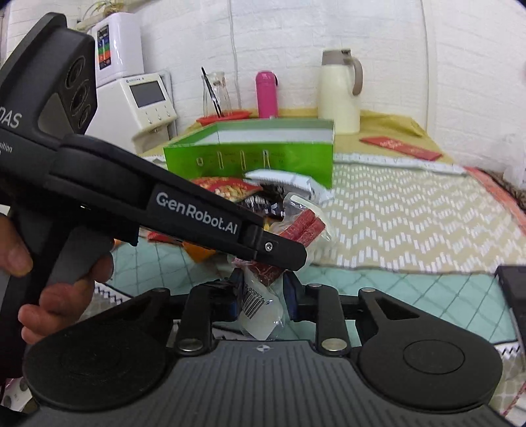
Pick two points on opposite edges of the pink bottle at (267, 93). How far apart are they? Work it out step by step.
Real size ≈ 6.6 cm
Edge pixels: (256, 95), (277, 93)
Size in pixels = √((277 - 256)² + (95 - 93)²) = 21 px
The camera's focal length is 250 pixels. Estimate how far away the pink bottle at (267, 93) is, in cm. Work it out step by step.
Depth = focal length · real size / size in pixels = 250 · 6.6 / 21 = 78.6 cm
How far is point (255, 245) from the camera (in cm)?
9.8
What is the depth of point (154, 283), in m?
0.210
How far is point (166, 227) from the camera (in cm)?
7.4
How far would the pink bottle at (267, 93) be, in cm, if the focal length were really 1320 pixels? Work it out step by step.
Depth = focal length · real size / size in pixels = 1320 · 6.6 / 21 = 414.9 cm
